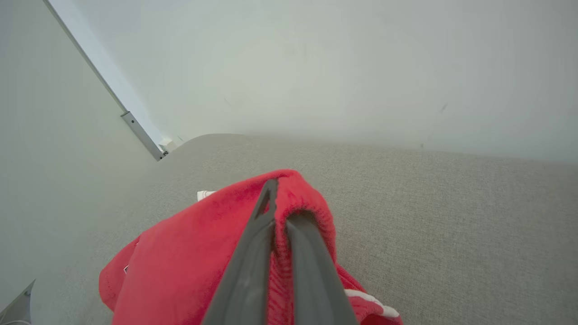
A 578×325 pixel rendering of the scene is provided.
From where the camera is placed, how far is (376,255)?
20.4 centimetres

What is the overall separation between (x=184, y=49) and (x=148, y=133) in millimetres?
559

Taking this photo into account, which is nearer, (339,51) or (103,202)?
(339,51)

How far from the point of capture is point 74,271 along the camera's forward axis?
1.031ft

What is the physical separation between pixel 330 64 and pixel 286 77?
0.11 m

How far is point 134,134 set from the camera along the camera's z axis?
97.6cm

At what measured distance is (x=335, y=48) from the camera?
0.41 meters

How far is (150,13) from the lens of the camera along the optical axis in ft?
1.96

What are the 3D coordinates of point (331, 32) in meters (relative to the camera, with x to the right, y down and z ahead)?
(0.078, -0.230, 0.396)

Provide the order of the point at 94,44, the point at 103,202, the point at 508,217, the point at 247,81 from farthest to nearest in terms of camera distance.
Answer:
the point at 103,202 > the point at 94,44 > the point at 247,81 > the point at 508,217

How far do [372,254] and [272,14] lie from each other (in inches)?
17.76

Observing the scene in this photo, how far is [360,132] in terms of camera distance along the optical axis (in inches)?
19.41

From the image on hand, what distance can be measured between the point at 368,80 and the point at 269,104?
10.25 inches

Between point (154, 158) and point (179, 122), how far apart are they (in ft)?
0.95

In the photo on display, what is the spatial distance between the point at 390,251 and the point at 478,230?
8.3 cm

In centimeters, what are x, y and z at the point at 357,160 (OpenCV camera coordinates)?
(10.2, -0.1, 32.6)

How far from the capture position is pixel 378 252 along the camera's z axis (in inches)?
8.08

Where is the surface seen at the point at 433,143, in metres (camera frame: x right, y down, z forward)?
(0.281, -0.033, 0.425)

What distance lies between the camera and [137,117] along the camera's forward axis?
0.97 m

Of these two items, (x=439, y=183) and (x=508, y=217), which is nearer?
(x=508, y=217)

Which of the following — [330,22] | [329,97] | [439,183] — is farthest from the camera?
[329,97]

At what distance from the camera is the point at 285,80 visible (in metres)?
0.51
